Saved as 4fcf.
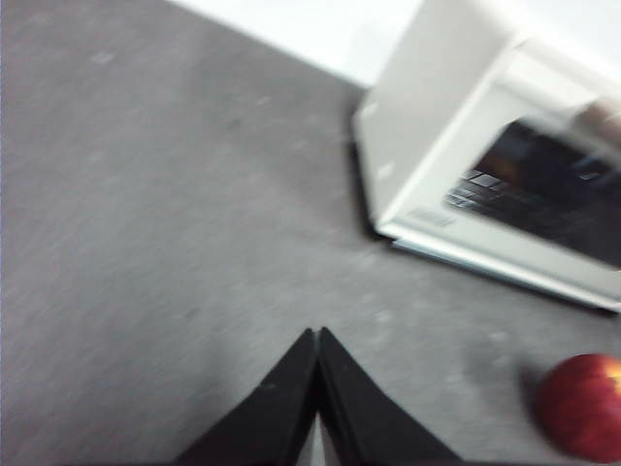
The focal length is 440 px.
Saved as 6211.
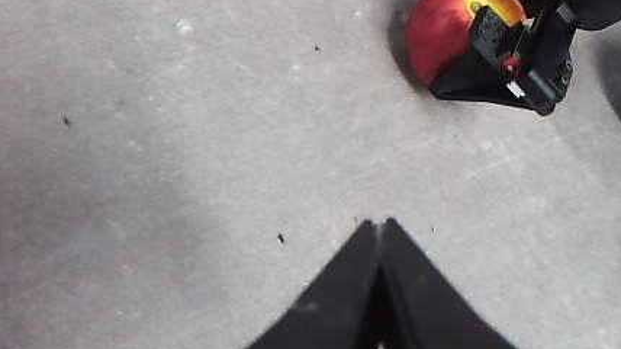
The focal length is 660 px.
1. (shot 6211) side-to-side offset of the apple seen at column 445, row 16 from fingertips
That's 37 mm right.
